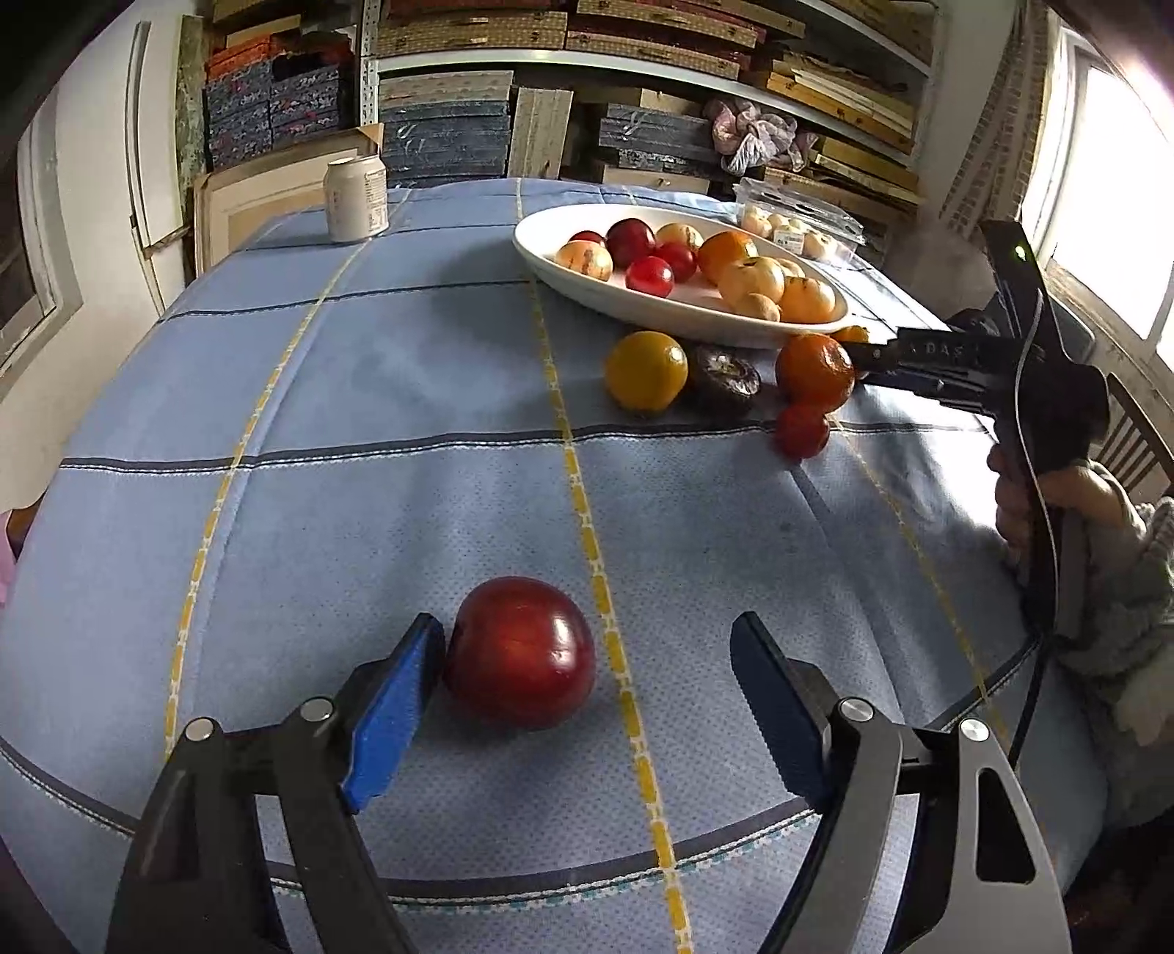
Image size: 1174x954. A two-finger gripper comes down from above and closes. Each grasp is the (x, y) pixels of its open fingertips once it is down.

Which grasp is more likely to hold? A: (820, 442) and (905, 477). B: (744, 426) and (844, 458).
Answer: B

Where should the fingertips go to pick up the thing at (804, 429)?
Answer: [[756, 417], [834, 463]]

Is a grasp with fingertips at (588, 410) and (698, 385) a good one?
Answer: Yes

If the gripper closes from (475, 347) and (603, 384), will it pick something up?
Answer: No

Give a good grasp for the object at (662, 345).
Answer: [[561, 386], [717, 398]]

